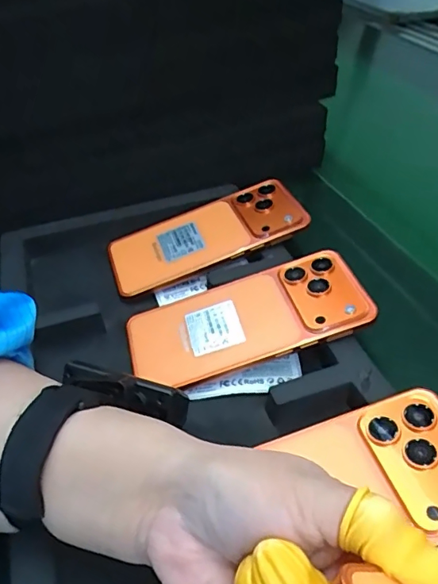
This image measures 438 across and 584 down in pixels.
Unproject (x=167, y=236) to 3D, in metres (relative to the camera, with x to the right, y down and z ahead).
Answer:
(-0.044, -0.048, 0.433)

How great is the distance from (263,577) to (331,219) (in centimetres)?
39.0

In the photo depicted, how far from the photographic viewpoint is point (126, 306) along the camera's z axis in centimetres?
39.1

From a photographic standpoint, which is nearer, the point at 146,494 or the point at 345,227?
the point at 146,494

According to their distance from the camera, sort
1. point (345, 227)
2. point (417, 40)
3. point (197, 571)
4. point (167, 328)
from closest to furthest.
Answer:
point (197, 571) → point (167, 328) → point (345, 227) → point (417, 40)

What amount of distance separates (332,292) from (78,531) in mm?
220

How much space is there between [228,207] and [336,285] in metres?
0.137

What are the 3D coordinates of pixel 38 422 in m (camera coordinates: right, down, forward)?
(-0.079, 0.057, 0.217)

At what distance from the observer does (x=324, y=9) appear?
0.473 m

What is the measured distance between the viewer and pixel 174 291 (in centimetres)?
39.8

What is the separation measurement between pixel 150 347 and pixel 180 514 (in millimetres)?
175

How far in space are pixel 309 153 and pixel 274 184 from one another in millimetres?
128

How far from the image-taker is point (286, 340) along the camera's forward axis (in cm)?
32.3

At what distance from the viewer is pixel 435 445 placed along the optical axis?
253mm

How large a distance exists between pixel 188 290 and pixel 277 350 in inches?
4.30

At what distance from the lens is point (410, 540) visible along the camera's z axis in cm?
14.4

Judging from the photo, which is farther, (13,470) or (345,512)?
(13,470)

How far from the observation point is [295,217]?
409mm

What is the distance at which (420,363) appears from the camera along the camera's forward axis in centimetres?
36.0

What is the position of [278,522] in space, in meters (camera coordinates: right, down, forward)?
(0.019, 0.073, 0.156)

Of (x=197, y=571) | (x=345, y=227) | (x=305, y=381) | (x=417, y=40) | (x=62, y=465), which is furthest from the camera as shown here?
(x=417, y=40)

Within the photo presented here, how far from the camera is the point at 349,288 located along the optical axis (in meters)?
0.342

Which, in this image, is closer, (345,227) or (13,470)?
(13,470)
